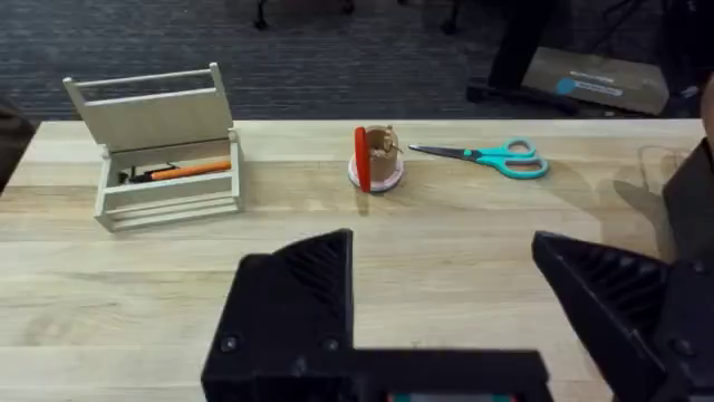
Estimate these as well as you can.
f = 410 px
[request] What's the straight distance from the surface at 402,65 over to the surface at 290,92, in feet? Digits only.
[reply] 2.0
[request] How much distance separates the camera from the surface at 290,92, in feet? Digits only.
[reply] 6.6
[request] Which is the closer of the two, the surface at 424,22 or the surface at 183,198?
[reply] surface at 183,198
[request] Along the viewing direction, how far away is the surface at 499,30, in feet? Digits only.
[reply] 7.5
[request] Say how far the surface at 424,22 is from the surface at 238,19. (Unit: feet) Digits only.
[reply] 3.5
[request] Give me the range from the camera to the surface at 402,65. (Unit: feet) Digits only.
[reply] 7.0
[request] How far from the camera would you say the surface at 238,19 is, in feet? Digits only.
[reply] 7.7
